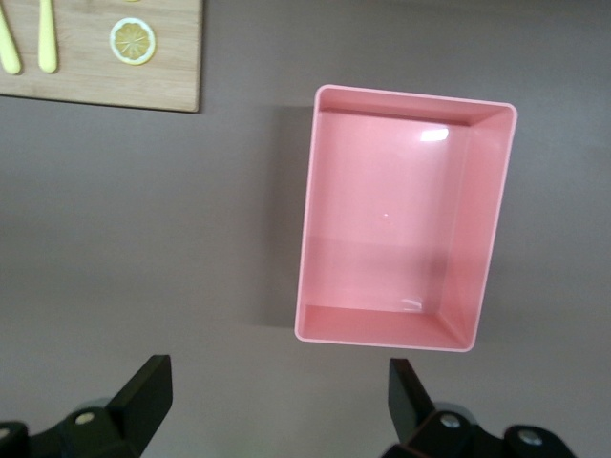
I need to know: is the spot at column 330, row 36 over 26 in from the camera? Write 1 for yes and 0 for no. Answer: 0
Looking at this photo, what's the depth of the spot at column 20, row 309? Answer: Depth: 0.570 m.
